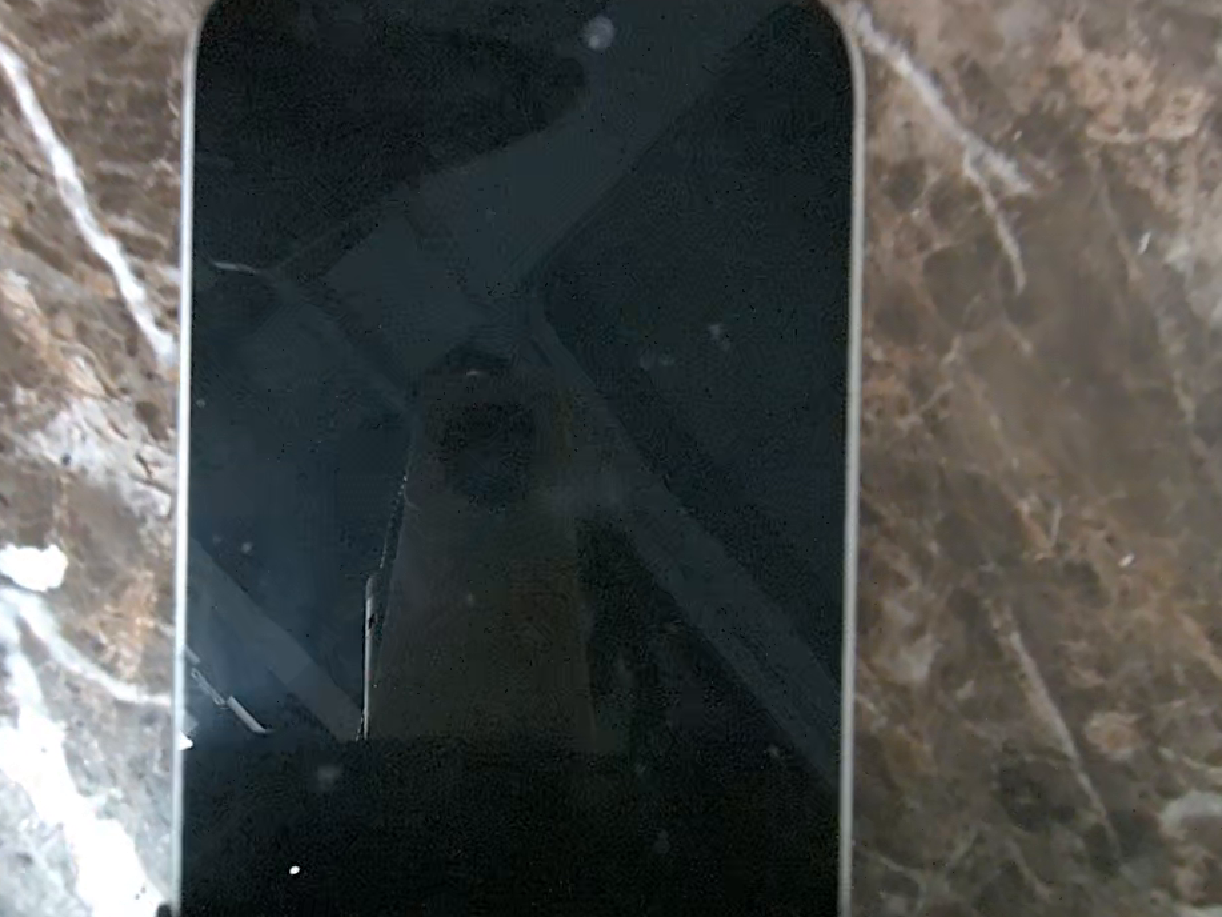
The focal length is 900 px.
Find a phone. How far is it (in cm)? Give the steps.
Position in the image: (515, 615)
Opposite edges: (179, 605), (852, 616)
Size in the image = √((852 - 179)² + (616 - 605)²) = 673 px
Real size ≈ 6.5 cm
Distance = focal length × real size / size in the image = 900 × 6.5 / 673 = 8.7 cm
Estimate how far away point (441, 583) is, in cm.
8.6
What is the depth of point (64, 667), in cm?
15.0
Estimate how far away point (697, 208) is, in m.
0.088
